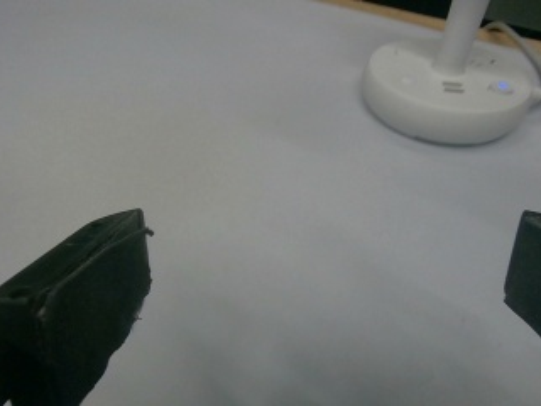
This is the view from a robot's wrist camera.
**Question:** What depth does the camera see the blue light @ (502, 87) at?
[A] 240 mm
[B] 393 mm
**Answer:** [A]

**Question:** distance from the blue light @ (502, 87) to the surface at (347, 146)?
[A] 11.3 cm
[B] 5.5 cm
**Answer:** [A]

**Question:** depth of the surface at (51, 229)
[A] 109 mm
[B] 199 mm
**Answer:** [B]

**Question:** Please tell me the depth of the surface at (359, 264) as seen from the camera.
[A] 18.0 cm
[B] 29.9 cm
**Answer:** [A]

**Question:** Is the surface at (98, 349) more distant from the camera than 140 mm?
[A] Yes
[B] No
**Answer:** [B]

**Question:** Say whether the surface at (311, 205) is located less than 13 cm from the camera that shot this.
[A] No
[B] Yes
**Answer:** [A]

